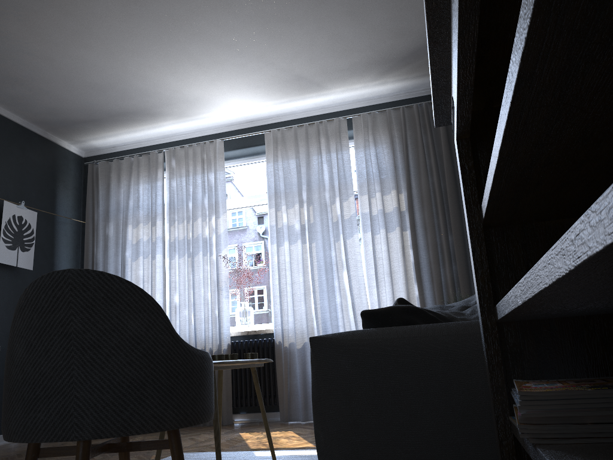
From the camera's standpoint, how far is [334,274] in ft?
15.8

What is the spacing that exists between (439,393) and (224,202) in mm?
4192

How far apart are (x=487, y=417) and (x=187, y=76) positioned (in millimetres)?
4089

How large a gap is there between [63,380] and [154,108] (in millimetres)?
4153

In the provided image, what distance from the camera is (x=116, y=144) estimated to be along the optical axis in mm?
5891

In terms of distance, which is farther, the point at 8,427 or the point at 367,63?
the point at 367,63

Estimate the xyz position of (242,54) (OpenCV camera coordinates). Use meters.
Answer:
(-0.53, -1.51, 4.35)

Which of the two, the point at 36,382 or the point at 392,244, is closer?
the point at 36,382

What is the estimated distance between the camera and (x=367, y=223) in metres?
4.85

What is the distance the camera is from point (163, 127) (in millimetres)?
5565

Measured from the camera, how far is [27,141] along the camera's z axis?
17.2 ft

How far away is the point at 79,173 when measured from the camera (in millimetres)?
5976

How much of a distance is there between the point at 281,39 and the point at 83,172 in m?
3.09

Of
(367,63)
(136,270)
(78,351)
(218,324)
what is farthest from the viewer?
(136,270)

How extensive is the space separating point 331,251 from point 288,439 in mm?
1792

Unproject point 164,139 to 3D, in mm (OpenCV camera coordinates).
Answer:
(-1550, -1079, 5810)

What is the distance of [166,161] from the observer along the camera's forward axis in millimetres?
5564

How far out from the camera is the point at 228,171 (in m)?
5.78

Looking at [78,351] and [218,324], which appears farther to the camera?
[218,324]

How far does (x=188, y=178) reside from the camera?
5.42m

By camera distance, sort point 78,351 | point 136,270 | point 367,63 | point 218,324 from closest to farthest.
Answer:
point 78,351 < point 367,63 < point 218,324 < point 136,270

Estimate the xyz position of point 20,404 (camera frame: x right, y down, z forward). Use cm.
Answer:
(-79, 46, 147)

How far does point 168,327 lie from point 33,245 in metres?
4.08
